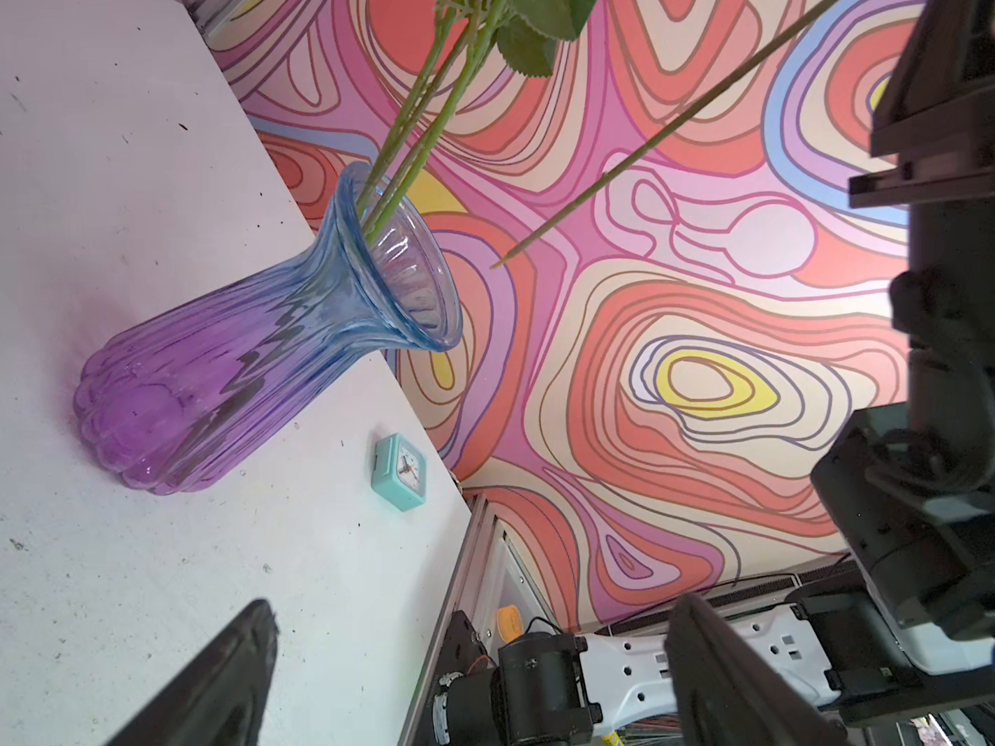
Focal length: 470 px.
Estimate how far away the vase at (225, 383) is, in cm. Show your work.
Physical size ~ 22.7 cm
Edge pixels: (108, 469), (431, 234)
Size in pixels = sqrt((431 - 108)**2 + (469 - 234)**2) = 399 px
Depth = focal length * physical size / size in pixels = 470 * 22.7 / 399 = 26.7 cm
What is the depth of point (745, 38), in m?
0.500
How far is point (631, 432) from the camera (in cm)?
65.2
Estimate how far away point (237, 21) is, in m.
0.616
